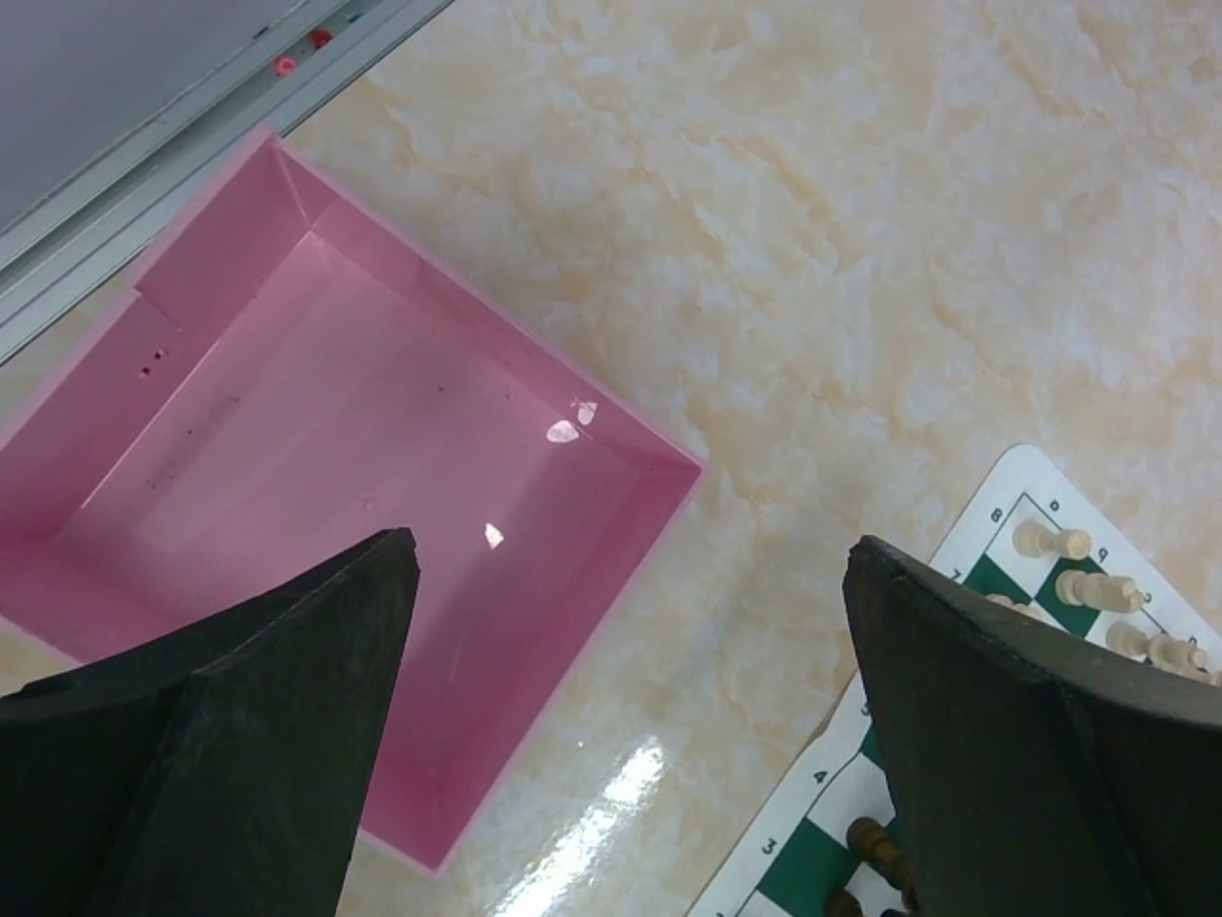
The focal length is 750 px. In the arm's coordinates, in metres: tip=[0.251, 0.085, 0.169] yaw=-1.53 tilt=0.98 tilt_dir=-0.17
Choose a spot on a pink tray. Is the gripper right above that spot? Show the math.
Pink tray: at (294, 390)
Where the gripper would land: (518, 537)
Offset right in the image ≈ -0.083 m
Offset up in the image ≈ 0.054 m
Image right, in the arm's axes = (cos(yaw), sin(yaw)) = (cos(-1.53), sin(-1.53)) = (0.041, -0.999)
Image up, in the arm's axes = (-sin(yaw), cos(yaw)) = (0.999, 0.041)
Move = offset right × image right + offset up × image up = -0.083 × (0.041, -0.999) + 0.054 × (0.999, 0.041) = (0.051, 0.085) m
New position = tip + move = (0.251, 0.085) + (0.051, 0.085) = (0.302, 0.170) m
Length of the move = √(0.051² + 0.085²) = 0.099 m
Lined up (within 0.02 m)? 0.099 ≥ 0.02, so no
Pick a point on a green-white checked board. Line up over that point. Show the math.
Green-white checked board: at (791, 858)
Where the gripper would land: (518, 537)
Offset right in the image ≈ 0.120 m
Offset up in the image ≈ -0.141 m
Image right, in the arm's axes = (cos(yaw), sin(yaw)) = (cos(-1.53), sin(-1.53)) = (0.041, -0.999)
Image up, in the arm's axes = (-sin(yaw), cos(yaw)) = (0.999, 0.041)
Move = offset right × image right + offset up × image up = 0.120 × (0.041, -0.999) + (-0.141) × (0.999, 0.041) = (-0.136, -0.126) m
New position = tip + move = (0.251, 0.085) + (-0.136, -0.126) = (0.115, -0.041) m
Length of the move = √((-0.136)² + (-0.126)²) = 0.185 m
Lined up before moving (within 0.02 m)? 0.185 ≥ 0.02, so no
